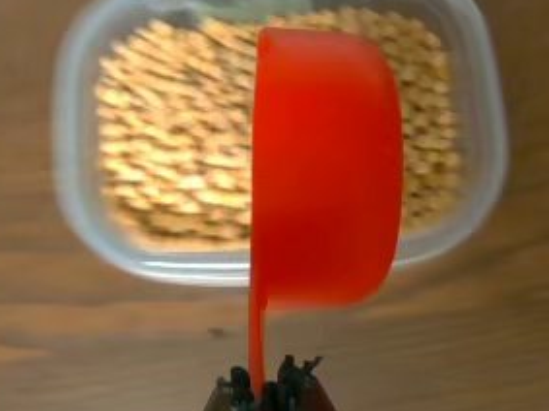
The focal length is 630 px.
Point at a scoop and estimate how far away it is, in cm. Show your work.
Pixel: (328, 173)
Edge pixels: (253, 208), (398, 210)
Size in the image = √((398 − 253)² + (210 − 208)²) = 145 px
True size ≈ 2.4 cm
Depth = focal length × true size / size in the image = 630 × 2.4 / 145 = 10.4 cm
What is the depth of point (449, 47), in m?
0.24
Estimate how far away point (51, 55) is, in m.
0.32
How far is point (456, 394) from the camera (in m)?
0.27
